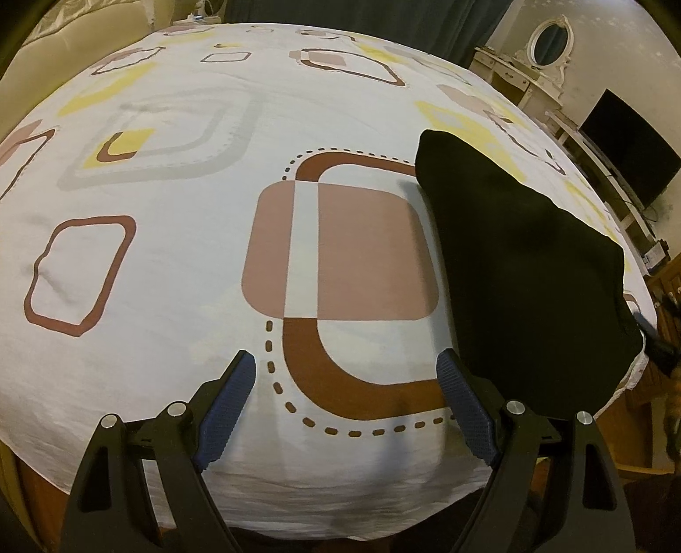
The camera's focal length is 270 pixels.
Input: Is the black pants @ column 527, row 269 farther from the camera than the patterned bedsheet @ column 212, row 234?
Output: no
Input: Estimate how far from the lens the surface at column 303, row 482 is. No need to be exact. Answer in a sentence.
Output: The camera is separated from the surface at column 303, row 482 by 103 mm.
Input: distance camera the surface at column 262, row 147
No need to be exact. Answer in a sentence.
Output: In this image, the depth of the surface at column 262, row 147 is roughly 228 mm.
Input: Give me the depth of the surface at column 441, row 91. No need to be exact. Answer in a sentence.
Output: The surface at column 441, row 91 sits 531 mm from the camera.
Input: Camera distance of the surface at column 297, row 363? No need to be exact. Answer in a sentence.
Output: From where the picture was taken, the surface at column 297, row 363 is about 135 mm away.
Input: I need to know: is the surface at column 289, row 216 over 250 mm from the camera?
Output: no
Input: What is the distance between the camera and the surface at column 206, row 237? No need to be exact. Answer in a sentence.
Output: Measured from the camera, the surface at column 206, row 237 is 162 mm away.
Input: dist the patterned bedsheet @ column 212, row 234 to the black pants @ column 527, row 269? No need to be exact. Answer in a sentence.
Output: A string stretched from the patterned bedsheet @ column 212, row 234 to the black pants @ column 527, row 269 would measure 207 mm.
